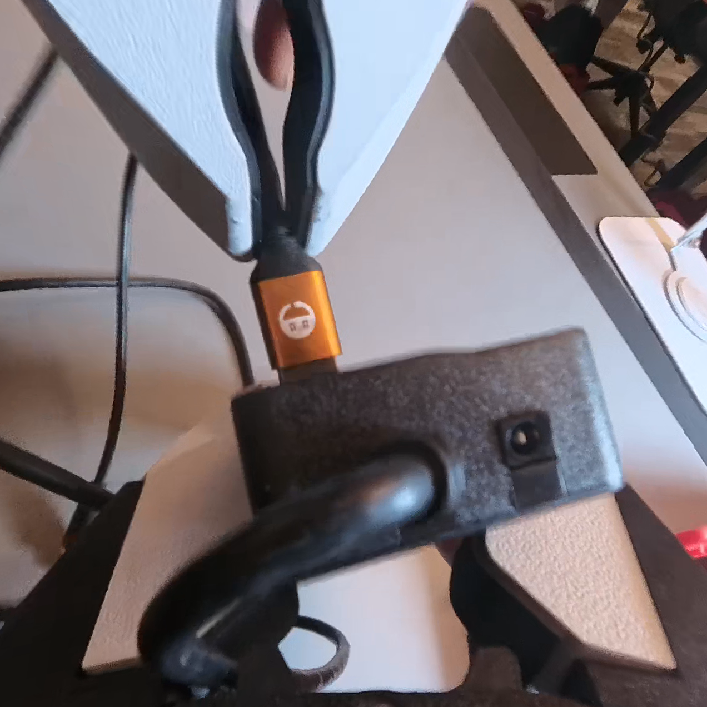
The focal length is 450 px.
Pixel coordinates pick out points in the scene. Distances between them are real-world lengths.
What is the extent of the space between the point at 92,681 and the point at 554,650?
0.062 m

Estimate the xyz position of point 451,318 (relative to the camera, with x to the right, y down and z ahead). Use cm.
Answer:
(6.7, -2.2, 30.7)

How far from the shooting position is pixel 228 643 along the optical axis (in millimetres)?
60

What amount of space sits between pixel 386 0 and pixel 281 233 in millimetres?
38

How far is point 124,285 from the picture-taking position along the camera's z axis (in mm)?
228

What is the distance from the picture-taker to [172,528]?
7.8cm

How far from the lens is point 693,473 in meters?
0.321

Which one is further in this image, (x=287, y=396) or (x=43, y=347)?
(x=43, y=347)

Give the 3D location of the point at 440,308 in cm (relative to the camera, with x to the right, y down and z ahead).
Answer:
(6.0, -2.9, 30.8)

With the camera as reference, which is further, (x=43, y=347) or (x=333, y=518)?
(x=43, y=347)

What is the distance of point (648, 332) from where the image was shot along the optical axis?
0.391 metres

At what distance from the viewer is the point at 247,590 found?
1.85 inches

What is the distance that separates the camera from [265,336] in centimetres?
8.7

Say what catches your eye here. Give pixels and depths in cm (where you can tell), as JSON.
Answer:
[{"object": "plug", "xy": [299, 319], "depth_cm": 8.7}, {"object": "hub", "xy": [423, 437], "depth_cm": 4.9}, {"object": "thick black cord", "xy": [308, 536]}]

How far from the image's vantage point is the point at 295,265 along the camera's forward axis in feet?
0.291

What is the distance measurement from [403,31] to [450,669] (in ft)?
0.760
